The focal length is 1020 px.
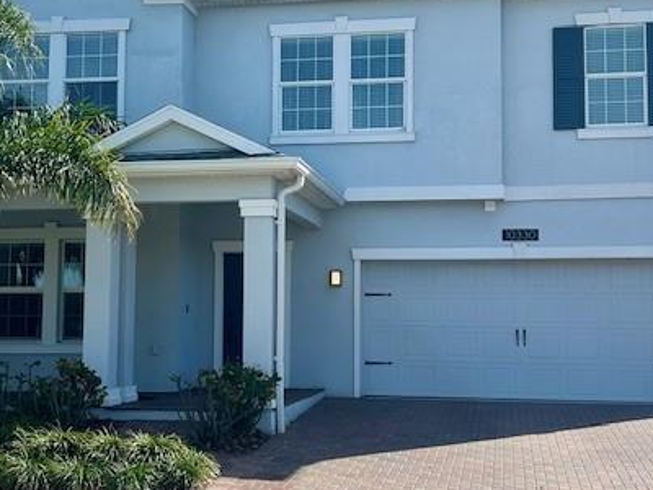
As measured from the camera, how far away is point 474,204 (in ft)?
52.4

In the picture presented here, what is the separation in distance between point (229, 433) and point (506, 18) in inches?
326

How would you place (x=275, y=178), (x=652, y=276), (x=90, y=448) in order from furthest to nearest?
(x=652, y=276)
(x=275, y=178)
(x=90, y=448)

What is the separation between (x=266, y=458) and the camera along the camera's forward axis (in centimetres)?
1144

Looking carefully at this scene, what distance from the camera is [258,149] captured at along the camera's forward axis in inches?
507

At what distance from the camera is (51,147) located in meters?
11.8

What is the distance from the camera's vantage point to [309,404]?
14834 millimetres

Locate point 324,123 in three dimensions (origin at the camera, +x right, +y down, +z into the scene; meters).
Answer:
(-0.04, -1.94, 16.20)

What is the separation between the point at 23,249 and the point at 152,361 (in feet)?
9.75

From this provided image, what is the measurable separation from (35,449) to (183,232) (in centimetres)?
601

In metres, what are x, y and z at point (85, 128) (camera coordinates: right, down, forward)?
(-2.88, -1.40, 12.13)

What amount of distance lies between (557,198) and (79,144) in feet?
24.9

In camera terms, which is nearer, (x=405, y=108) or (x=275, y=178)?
(x=275, y=178)

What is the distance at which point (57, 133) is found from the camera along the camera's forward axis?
1190cm

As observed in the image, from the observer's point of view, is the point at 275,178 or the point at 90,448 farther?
the point at 275,178

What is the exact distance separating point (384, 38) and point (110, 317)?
6.37 metres

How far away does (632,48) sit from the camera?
15.9m

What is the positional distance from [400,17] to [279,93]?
2268 millimetres

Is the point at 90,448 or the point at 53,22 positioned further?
the point at 53,22

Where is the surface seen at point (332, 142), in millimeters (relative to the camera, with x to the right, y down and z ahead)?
(89, -1608, 16022)

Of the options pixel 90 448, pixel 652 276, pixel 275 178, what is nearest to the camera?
pixel 90 448

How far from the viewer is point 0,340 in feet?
53.8

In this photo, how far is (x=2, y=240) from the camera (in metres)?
16.6
